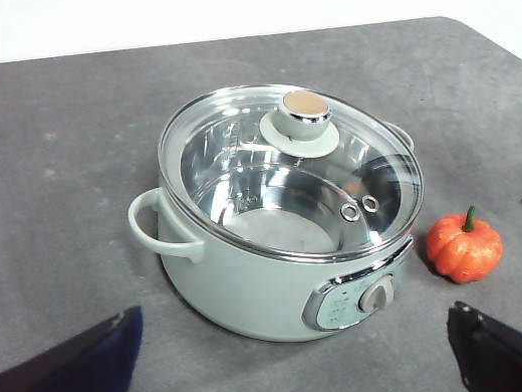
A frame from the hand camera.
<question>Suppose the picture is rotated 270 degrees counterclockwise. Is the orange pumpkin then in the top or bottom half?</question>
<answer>Bottom.</answer>
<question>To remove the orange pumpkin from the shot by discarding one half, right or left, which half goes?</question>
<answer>Right.</answer>
